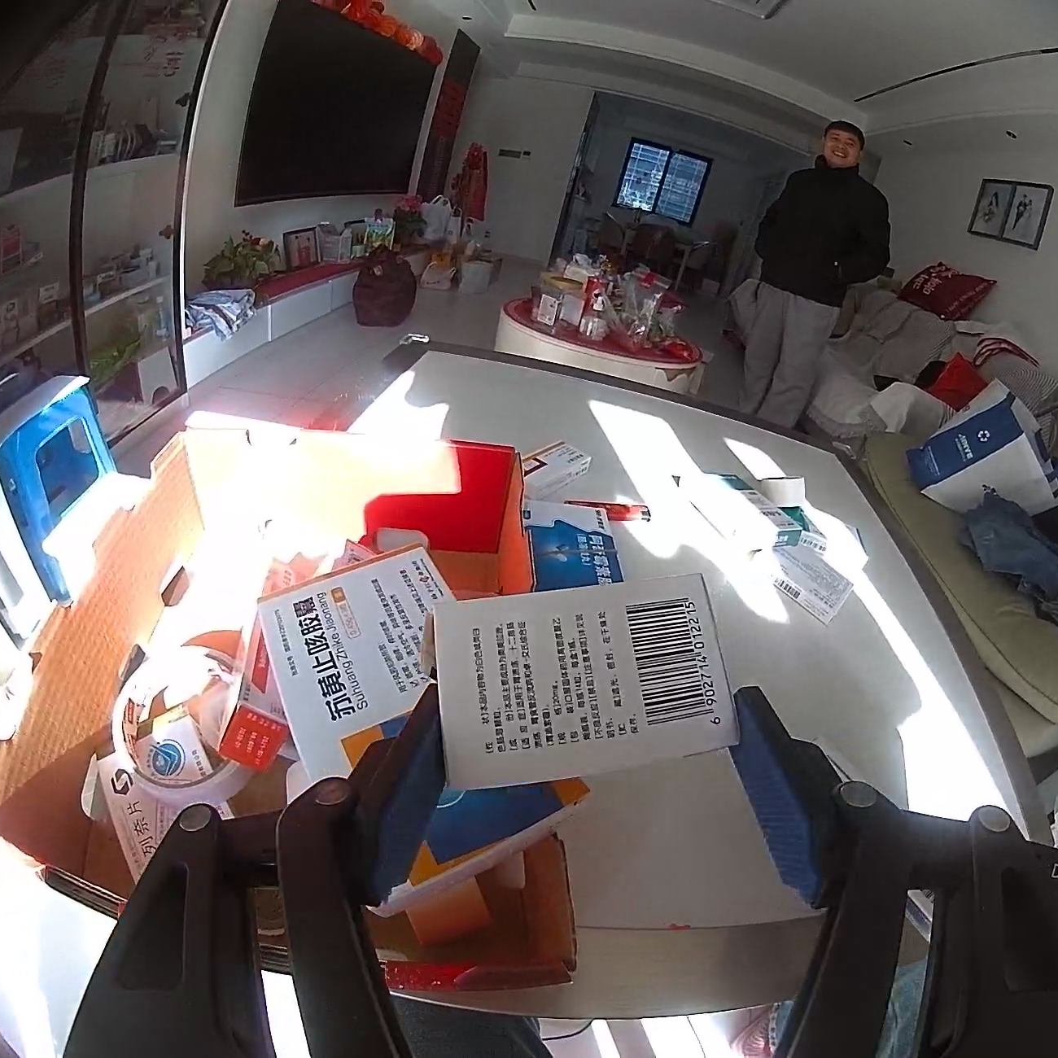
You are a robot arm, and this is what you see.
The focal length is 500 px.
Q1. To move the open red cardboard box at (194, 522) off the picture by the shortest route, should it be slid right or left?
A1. left

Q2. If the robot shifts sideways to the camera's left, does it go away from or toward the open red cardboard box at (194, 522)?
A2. toward

